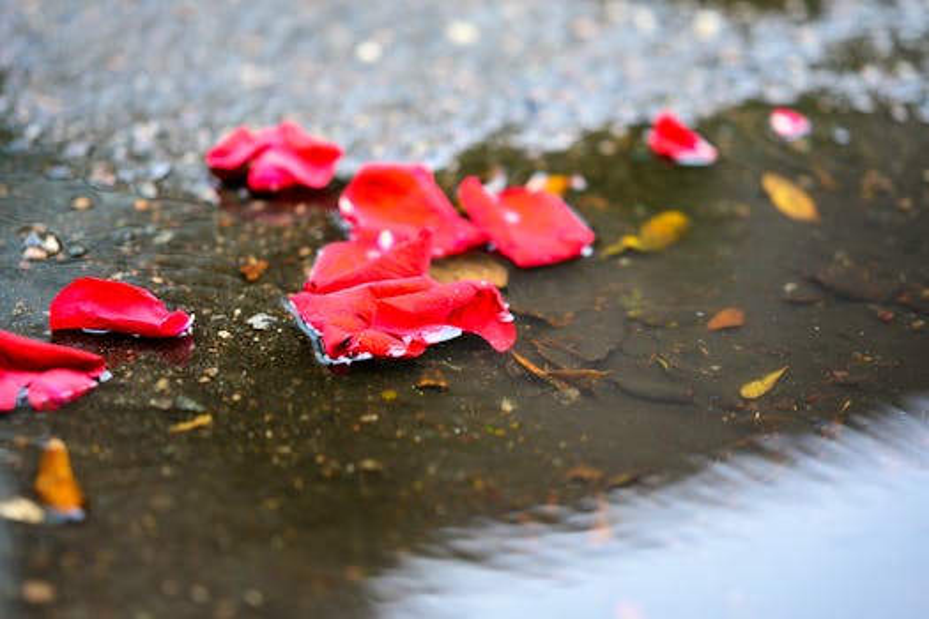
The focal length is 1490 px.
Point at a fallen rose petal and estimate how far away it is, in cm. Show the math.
Pixel: (400, 317)
Edge pixels: (299, 322), (510, 313)
Apparent size = √((510 − 299)² + (322 − 313)²) = 211 px
Physical size ≈ 4.9 cm
Depth = focal length × physical size / apparent size = 1490 × 4.9 / 211 = 34.6 cm
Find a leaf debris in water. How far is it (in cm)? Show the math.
Pixel: (653, 234)
Edge pixels: (604, 255), (689, 218)
Apparent size = √((689 − 604)² + (255 − 218)²) = 93 px
Physical size ≈ 2.6 cm
Depth = focal length × physical size / apparent size = 1490 × 2.6 / 93 = 41.7 cm
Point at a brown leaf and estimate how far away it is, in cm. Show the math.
Pixel: (59, 480)
Edge pixels: (48, 441), (68, 515)
Apparent size = √((68 − 48)² + (515 − 441)²) = 77 px
Physical size ≈ 1.6 cm
Depth = focal length × physical size / apparent size = 1490 × 1.6 / 77 = 31.0 cm
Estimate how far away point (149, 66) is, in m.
0.457
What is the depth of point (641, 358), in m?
0.360
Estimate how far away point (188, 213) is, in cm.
40.2
